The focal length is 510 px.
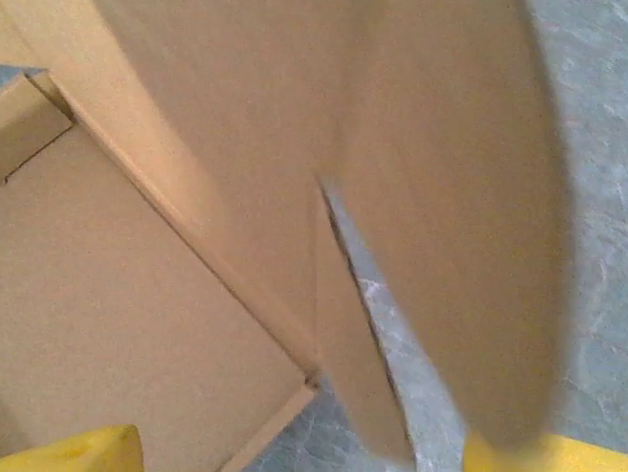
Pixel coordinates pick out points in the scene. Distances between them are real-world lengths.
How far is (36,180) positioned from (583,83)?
0.30 meters

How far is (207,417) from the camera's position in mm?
234

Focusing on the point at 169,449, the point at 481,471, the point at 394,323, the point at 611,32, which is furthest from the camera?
the point at 611,32

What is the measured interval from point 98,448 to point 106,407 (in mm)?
173

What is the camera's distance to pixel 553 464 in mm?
72

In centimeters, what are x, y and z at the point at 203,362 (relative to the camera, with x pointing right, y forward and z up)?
(-5.3, 23.8, -6.1)

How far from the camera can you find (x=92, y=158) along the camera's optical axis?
10.63 inches

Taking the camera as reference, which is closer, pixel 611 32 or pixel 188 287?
pixel 188 287

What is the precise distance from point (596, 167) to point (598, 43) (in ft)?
0.24

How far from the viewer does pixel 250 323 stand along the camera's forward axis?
0.24 metres

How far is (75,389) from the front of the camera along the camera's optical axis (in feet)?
0.77

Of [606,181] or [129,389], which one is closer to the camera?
[129,389]

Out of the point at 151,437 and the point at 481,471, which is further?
the point at 151,437

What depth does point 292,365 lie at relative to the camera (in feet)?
0.78

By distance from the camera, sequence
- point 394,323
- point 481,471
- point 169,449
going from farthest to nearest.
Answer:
point 394,323
point 169,449
point 481,471

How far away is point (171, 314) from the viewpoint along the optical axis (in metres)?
0.24

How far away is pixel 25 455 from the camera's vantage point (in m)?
0.08

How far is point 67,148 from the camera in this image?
0.27 m

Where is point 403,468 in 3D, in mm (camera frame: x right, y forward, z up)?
(43, 241, -113)

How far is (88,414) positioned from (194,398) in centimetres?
5.0

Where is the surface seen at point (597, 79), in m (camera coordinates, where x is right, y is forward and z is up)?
(0.154, 0.281, 0.085)

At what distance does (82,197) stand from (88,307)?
0.06m
